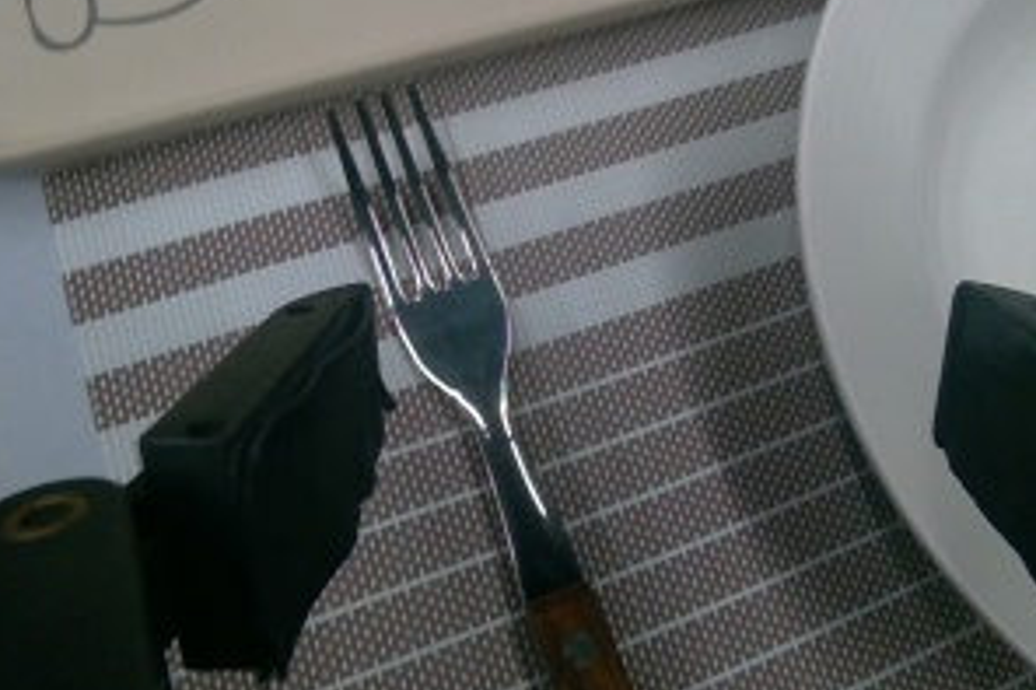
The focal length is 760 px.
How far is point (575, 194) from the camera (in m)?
0.174
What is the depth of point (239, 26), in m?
0.173
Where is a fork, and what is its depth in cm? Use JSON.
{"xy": [428, 253], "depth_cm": 16.6}
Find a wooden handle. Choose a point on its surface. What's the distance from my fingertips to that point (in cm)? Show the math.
Where the fingertips would meet: pixel (650, 324), depth: about 11.2 cm
Wooden handle: pixel (568, 621), depth: about 14.6 cm
Ahead = object depth - fingertip depth = 14.6 - 11.2 = 3.4 cm
Right of the fingertips: about -1.3 cm
Down from the fingertips: about 5.9 cm
Total distance = sqrt(ahead^2 + right^2 + down^2) = sqrt(3.4^2 + (-1.3)^2 + 5.9^2) = 6.9 cm
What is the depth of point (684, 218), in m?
0.177
